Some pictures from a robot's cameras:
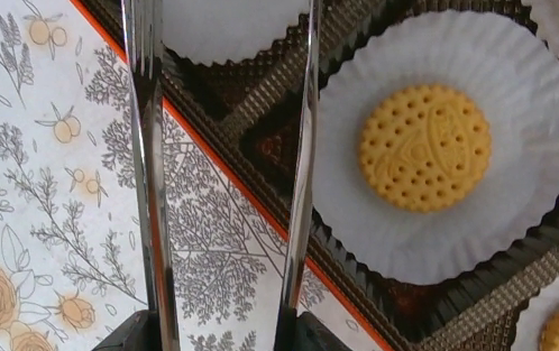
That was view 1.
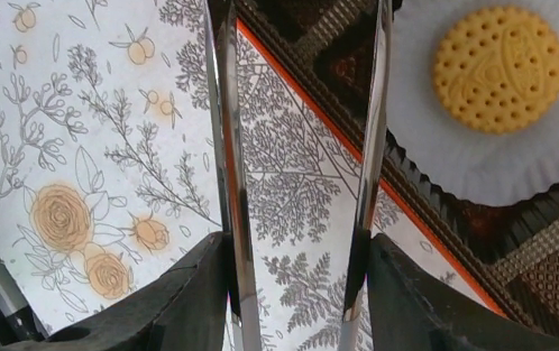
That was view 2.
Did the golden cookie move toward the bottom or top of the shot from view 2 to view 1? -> bottom
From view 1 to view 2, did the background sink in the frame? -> no
